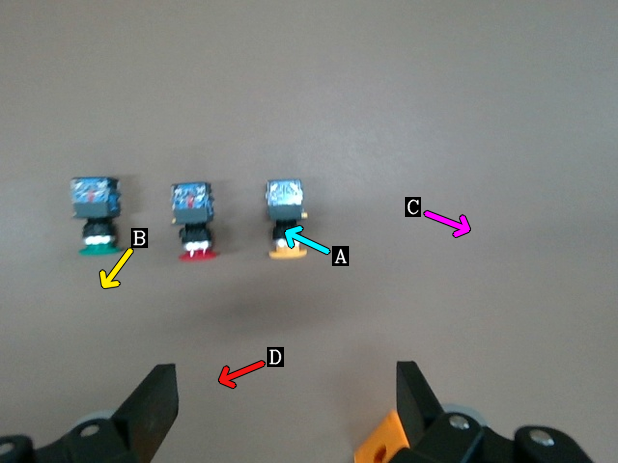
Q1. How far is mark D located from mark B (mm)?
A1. approx. 165mm

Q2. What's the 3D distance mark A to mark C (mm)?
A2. approx. 198mm

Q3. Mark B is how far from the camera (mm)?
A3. approx. 402mm

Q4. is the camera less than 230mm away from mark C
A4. no

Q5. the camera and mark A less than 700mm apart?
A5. yes

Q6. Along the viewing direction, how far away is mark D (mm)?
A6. approx. 417mm

